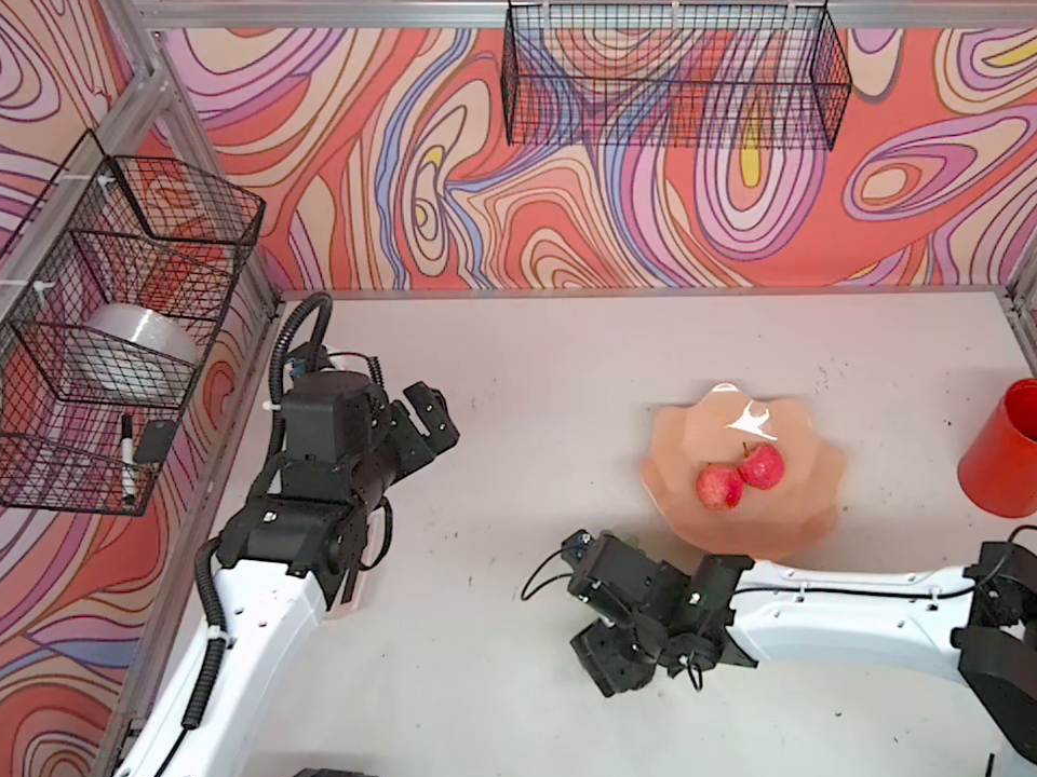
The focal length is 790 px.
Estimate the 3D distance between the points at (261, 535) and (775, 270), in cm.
91.0
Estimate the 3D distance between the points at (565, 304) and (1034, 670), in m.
0.934
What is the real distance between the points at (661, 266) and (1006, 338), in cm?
53.6
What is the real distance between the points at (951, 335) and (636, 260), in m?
0.494
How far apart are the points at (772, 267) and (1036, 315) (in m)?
0.438
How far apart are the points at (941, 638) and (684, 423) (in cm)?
57.5
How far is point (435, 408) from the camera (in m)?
0.720
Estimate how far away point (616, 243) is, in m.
1.218
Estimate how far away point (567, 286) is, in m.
1.273
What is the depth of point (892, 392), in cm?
113.0
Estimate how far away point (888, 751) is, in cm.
82.9
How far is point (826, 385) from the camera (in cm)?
113.1
